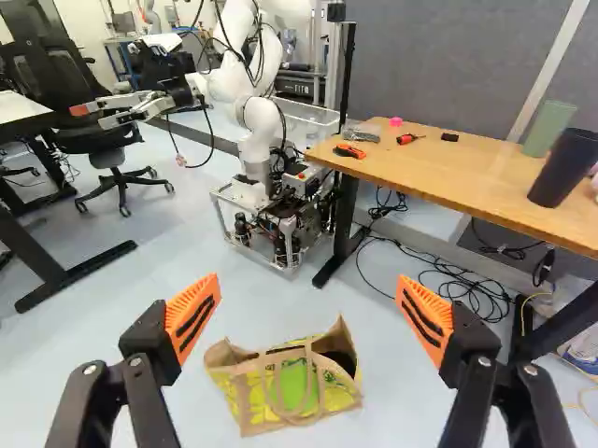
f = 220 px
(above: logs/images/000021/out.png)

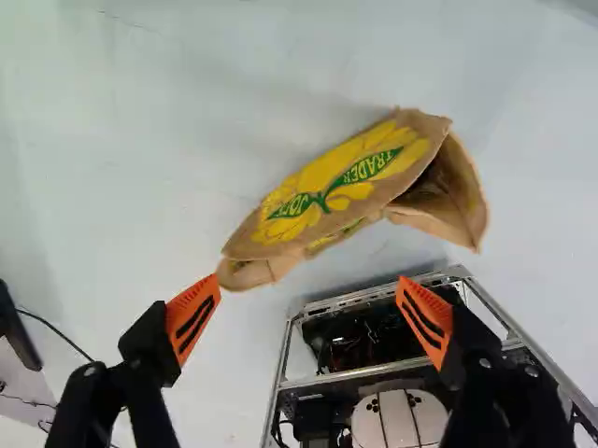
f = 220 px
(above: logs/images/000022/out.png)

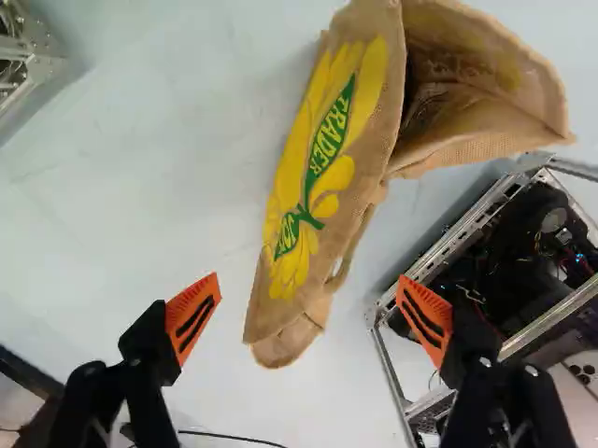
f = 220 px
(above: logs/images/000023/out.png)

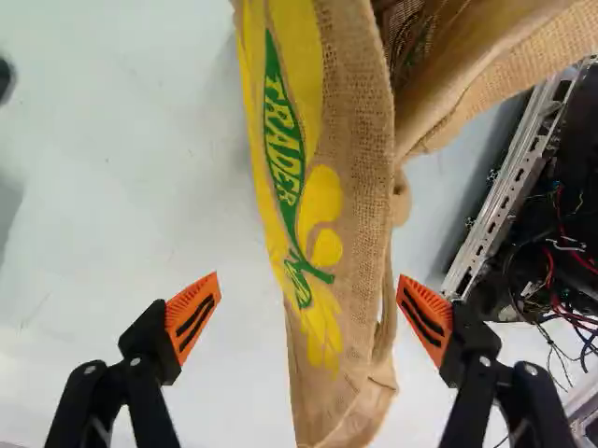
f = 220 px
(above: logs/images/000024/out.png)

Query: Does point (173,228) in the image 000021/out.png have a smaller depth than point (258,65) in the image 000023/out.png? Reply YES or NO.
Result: NO
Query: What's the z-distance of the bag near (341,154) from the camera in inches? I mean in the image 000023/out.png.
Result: 9.4
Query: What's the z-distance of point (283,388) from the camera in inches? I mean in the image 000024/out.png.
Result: 28.2
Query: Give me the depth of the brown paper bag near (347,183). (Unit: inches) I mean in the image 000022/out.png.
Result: 15.4
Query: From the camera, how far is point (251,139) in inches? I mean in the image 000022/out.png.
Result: 23.6
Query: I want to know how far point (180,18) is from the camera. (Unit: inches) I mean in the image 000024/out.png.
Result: 11.4
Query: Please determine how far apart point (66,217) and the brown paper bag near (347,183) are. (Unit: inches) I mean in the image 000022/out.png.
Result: 38.0
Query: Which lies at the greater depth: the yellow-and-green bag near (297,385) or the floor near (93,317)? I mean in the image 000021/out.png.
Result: floor
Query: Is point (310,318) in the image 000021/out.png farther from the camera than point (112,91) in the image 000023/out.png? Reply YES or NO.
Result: YES
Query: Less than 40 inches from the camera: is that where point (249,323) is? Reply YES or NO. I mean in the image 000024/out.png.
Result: YES
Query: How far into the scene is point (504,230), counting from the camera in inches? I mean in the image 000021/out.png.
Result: 42.1
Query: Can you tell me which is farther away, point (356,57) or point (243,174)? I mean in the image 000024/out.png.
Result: point (243,174)
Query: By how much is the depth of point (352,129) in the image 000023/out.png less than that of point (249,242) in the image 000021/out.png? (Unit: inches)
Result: 45.3
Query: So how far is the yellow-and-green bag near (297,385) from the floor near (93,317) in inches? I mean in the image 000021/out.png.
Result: 41.8
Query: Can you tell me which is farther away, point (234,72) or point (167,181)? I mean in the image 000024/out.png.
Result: point (167,181)
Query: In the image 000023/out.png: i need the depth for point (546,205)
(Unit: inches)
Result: 16.8
